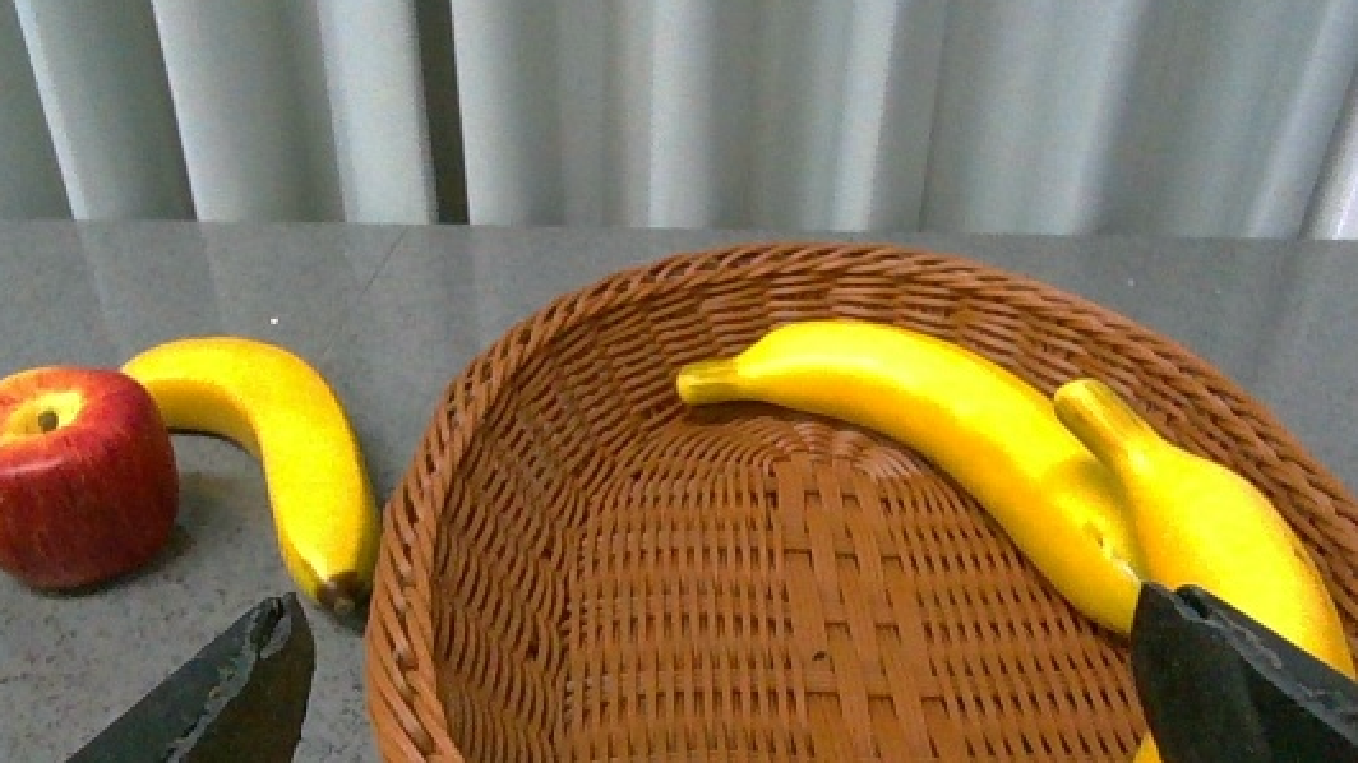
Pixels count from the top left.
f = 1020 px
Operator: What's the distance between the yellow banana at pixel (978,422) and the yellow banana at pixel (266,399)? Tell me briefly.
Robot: ~254 mm
